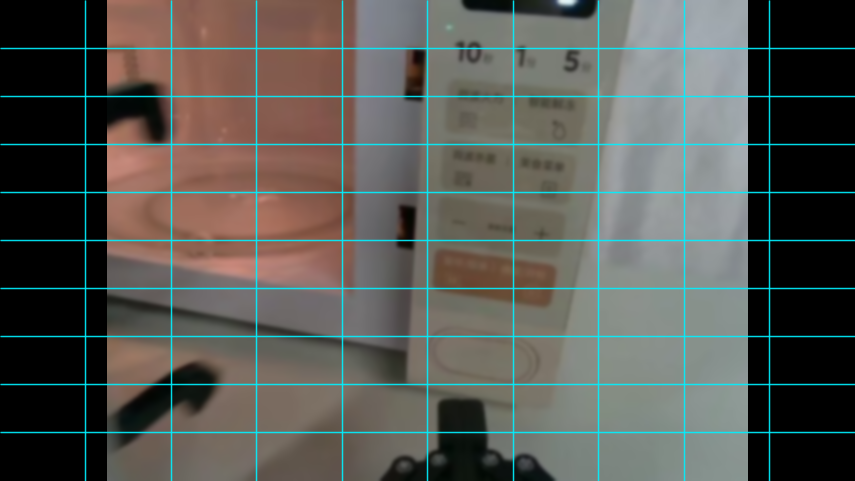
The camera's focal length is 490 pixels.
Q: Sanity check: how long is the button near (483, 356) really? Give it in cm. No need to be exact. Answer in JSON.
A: {"answer_cm": 6}
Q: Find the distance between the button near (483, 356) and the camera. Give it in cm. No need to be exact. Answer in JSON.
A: {"answer_cm": 26}
